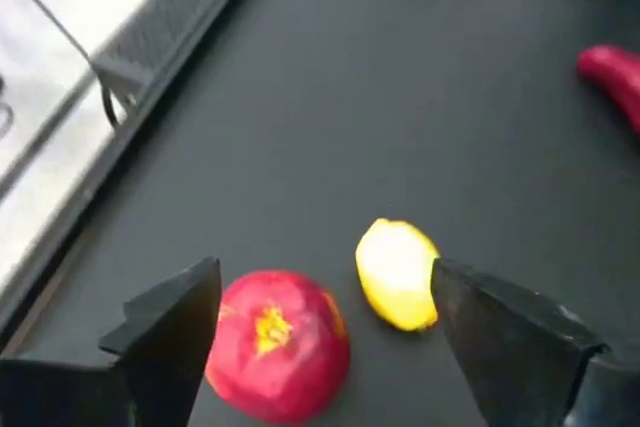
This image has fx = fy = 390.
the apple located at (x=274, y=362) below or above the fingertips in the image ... below
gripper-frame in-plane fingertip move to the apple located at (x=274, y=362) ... left by 1.8 centimeters and down by 6.6 centimeters
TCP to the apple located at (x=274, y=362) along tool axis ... 4.4 centimeters
